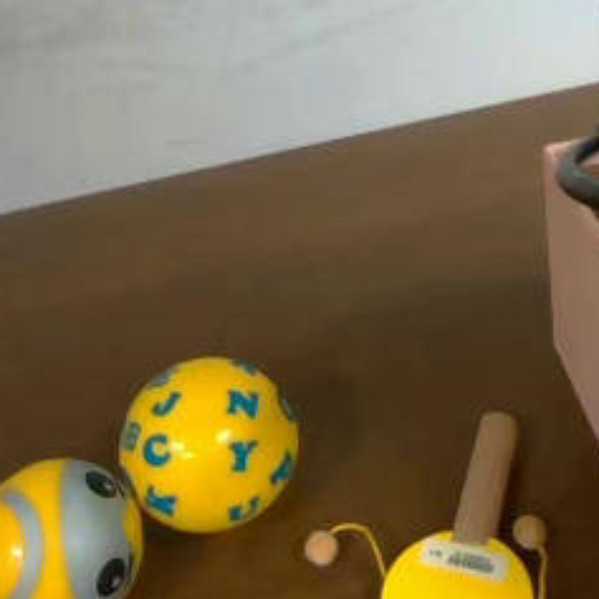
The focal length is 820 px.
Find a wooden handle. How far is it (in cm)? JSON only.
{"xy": [496, 441], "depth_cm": 31.3}
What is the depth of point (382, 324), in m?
0.415
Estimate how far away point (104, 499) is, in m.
0.271
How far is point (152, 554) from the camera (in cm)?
31.0
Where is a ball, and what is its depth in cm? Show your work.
Location: (208, 430)
Edges: (131, 485), (287, 402)
Span in the image = sqrt((287 - 131)^2 + (485 - 402)^2) = 177 px
True span ≈ 6.2 cm
Depth = focal length * true span / span in the image = 820 * 6.2 / 177 = 28.7 cm
